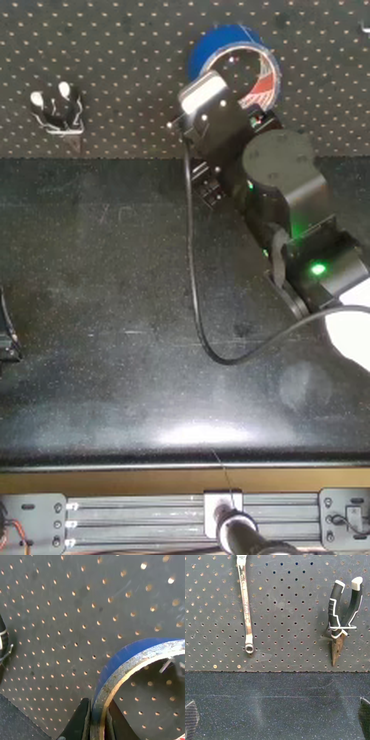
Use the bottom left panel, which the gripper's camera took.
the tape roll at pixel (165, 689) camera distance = 17 centimetres
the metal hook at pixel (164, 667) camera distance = 15 centimetres
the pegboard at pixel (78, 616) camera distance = 18 centimetres
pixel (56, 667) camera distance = 23 centimetres
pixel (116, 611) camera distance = 16 centimetres
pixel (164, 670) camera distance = 16 centimetres
